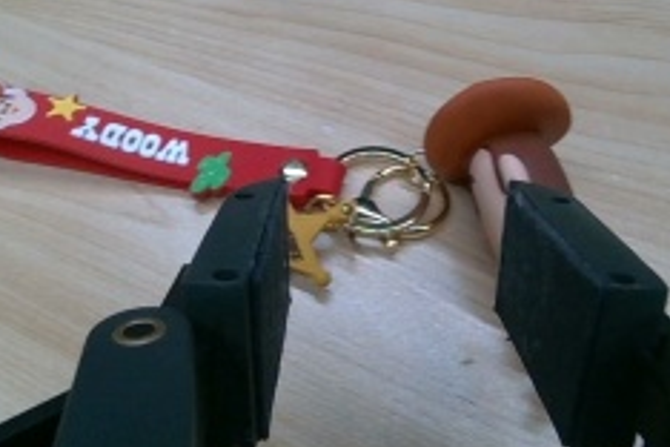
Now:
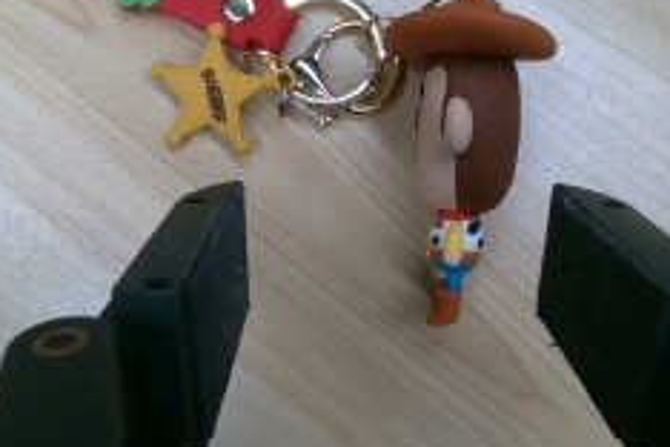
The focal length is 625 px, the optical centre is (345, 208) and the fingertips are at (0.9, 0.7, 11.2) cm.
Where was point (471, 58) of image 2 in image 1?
[504, 134]
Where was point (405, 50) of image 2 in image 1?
[444, 152]
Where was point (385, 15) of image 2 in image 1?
[418, 152]
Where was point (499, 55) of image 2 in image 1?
[528, 125]
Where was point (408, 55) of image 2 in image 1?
[447, 165]
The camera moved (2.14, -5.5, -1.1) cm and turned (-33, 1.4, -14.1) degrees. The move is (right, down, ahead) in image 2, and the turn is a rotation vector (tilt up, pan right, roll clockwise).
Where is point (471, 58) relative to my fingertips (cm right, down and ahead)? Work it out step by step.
In image 1: (504, 134)
Lens distortion: small
Corrected for the turn = (504, 134) rotated by (33, -1.4, 14.1) degrees = (596, -246)
Parallax in y = -246 − 58 = -304 px
Pixels from centre = -246 − 208 = -454 px
Depth = (focal length × move down − pixels from centre × move ahead) ÷ parallax = (625 × (-5.5) − (-454) × (-1.1)) ÷ (-304) = (-3437.5 − 499.4) ÷ (-304) = -3936.9 ÷ (-304) = 13.0 cm
Right of the camera = (x − centre x) × depth ÷ focal length = (471 − 345) × 13.0 ÷ 625 = 2.6 cm
Down from the camera = (y − centre y) × depth ÷ focal length = (58 − 208) × 13.0 ÷ 625 = -3.1 cm
From the fingertips = (right, down, depth) − fingertips = (2.6, -3.1, 13.0) − (0.9, 0.7, 11.2) = (1.7, -3.8, 1.8) cm
Between the fingers? no
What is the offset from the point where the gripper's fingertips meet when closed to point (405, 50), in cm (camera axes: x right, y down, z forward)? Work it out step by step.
In image 1: (444, 152)
Lens distortion: small
Corrected for the turn = (444, 152) rotated by (33, -1.4, 14.1) degrees = (516, -241)
Parallax in y = -241 − 50 = -291 px
Pixels from centre = -241 − 208 = -449 px
Depth = (focal length × move down − pixels from centre × move ahead) ÷ parallax = (625 × (-5.5) − (-449) × (-1.1)) ÷ (-291) = (-3437.5 − 493.9) ÷ (-291) = -3931.4 ÷ (-291) = 13.5 cm
Right of the camera = (x − centre x) × depth ÷ focal length = (405 − 345) × 13.5 ÷ 625 = 1.3 cm
Down from the camera = (y − centre y) × depth ÷ focal length = (50 − 208) × 13.5 ÷ 625 = -3.4 cm
From the fingertips = (right, down, depth) − fingertips = (1.3, -3.4, 13.5) − (0.9, 0.7, 11.2) = (0.4, -4.1, 2.3) cm
Between the fingers? no
